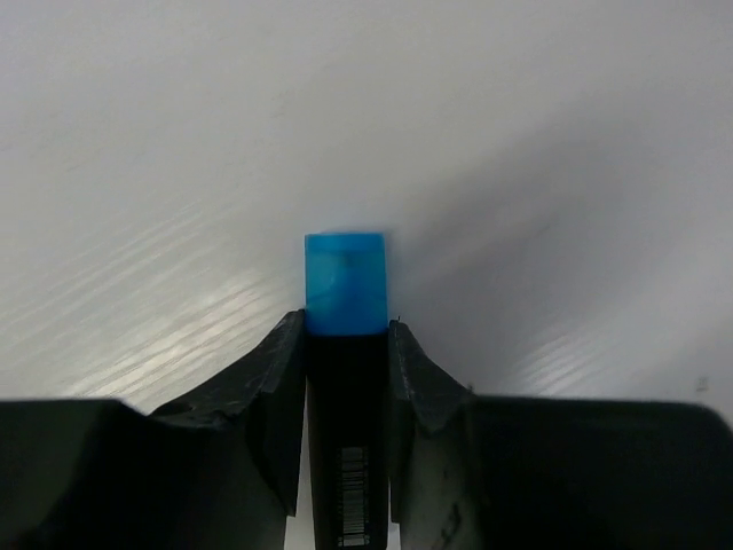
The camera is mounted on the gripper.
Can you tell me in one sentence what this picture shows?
Two dark gripper fingers hold what looks like a black marker with a blue end over a smooth, pale surface.
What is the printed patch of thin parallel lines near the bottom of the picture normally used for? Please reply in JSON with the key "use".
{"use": "being scanned to identify a product"}
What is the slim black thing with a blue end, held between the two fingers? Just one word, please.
Marker
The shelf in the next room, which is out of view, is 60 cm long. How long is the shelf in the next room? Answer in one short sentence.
The shelf is 60 cm long.
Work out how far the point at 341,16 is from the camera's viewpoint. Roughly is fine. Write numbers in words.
Fifteen centimetres.
